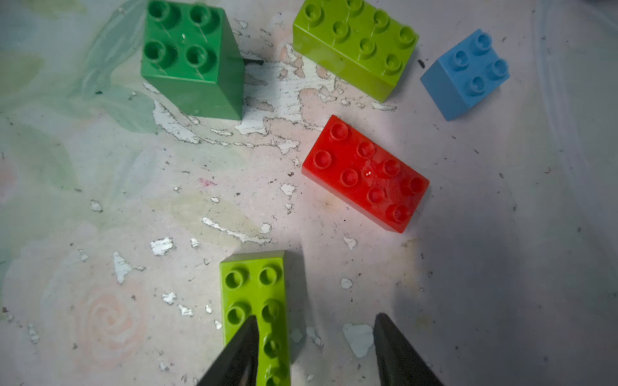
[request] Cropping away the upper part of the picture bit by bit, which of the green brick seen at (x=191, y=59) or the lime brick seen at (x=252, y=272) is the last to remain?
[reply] the lime brick
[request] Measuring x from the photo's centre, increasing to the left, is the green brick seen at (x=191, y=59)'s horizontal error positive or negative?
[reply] positive
